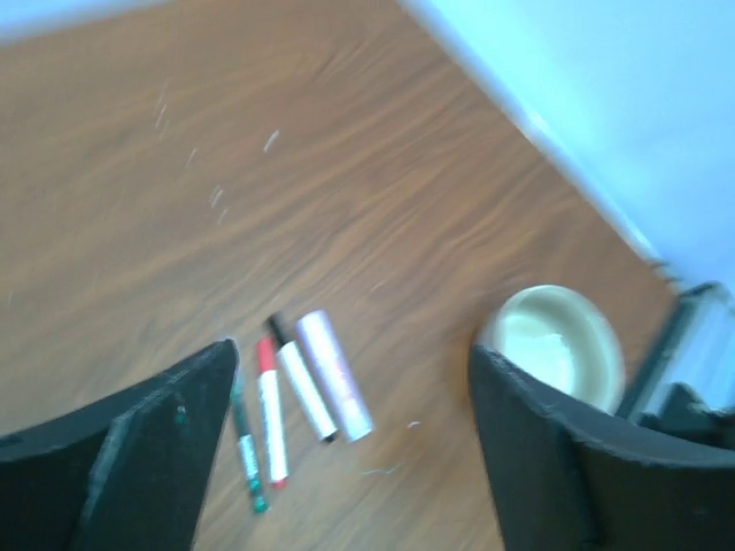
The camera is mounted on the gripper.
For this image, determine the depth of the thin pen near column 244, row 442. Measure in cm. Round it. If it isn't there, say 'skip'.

The thin pen near column 244, row 442 appears at a camera distance of 36 cm.

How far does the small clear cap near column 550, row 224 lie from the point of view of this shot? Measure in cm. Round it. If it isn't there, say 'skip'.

skip

